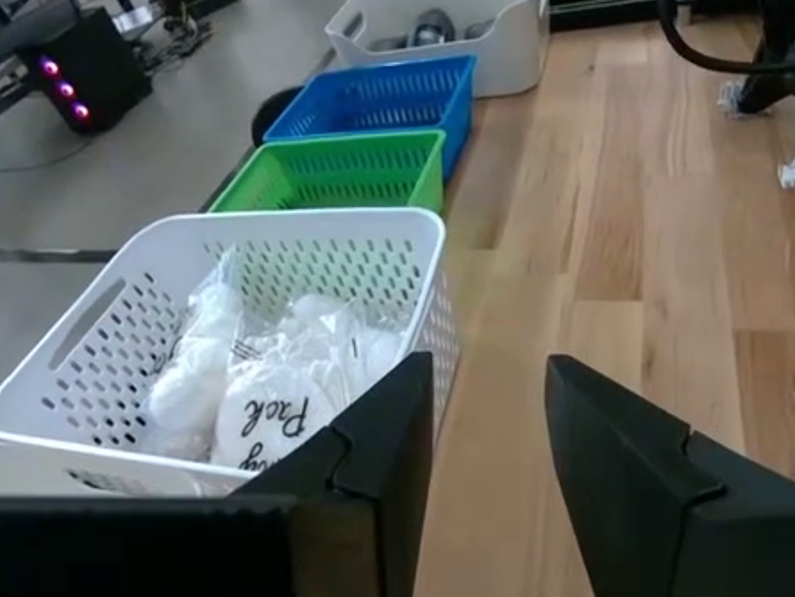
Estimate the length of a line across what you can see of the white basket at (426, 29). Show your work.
Physical span ~ 20.7 cm
Opposite edges: (326, 29), (547, 29)
Span in the image = 547 - 326 = 221 px
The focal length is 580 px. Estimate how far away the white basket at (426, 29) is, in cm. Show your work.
Depth = focal length * physical span / span in the image = 580 * 20.7 / 221 = 54.3 cm
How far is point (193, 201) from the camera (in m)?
2.336
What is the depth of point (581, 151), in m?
0.441
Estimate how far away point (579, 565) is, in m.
0.233
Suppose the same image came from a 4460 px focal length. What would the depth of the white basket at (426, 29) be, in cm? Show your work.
Depth = focal length * physical span / span in the image = 4460 * 20.7 / 221 = 417.7 cm
